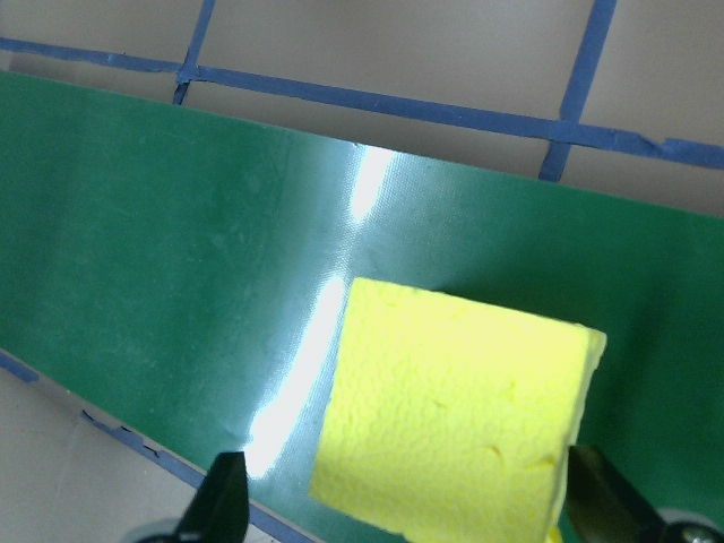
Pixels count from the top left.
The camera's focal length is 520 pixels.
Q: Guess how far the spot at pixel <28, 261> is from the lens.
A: 28.4 cm
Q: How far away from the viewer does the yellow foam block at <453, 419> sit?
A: 13.7 cm
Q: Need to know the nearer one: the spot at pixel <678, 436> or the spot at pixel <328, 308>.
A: the spot at pixel <678, 436>
